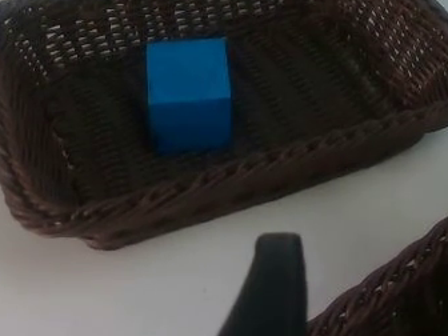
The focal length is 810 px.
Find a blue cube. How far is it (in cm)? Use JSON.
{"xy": [186, 70], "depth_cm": 49.5}
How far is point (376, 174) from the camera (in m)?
0.528
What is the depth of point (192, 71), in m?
0.494
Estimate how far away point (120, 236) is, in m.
0.467
